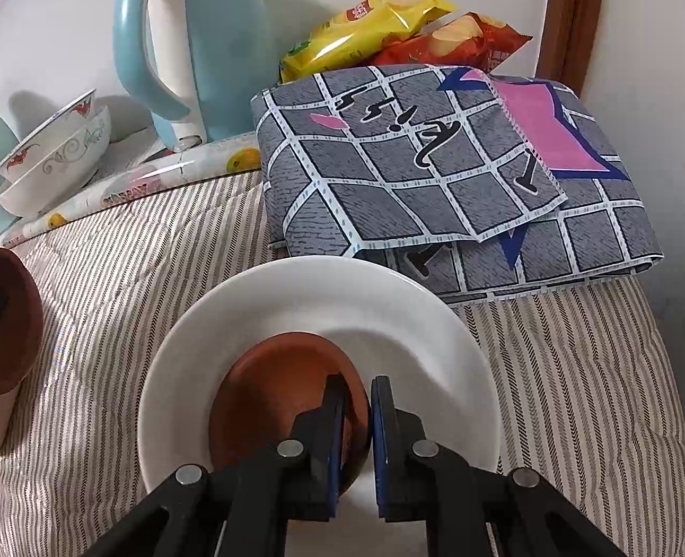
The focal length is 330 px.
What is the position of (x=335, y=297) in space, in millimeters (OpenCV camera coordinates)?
(-3, 8, 127)

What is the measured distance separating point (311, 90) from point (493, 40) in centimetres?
17.3

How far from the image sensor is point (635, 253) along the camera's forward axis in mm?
143

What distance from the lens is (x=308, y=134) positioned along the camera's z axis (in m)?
0.175

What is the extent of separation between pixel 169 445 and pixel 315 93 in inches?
8.76

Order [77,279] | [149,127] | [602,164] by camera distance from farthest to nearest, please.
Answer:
[149,127]
[77,279]
[602,164]

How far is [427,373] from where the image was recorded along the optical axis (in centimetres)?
11.3

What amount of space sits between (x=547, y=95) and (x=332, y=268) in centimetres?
22.8

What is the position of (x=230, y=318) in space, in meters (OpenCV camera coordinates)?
(-0.044, 0.015, 0.122)

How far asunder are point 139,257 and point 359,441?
8.65 inches

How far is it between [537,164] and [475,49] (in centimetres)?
9.9

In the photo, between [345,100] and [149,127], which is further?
[149,127]

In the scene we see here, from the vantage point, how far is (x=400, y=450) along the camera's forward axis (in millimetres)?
76

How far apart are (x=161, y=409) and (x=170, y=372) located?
1.4cm

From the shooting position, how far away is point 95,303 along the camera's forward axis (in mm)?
201

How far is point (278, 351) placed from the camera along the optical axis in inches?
4.87

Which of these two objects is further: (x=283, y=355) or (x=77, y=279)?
(x=77, y=279)

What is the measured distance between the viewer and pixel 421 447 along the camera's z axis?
7.3 cm

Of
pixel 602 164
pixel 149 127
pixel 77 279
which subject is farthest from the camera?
pixel 149 127

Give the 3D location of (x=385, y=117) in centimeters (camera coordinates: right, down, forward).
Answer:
(2.7, -10.7, 19.7)

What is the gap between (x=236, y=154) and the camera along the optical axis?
241mm

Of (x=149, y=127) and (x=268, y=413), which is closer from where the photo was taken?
(x=268, y=413)

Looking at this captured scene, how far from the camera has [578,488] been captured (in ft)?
0.346
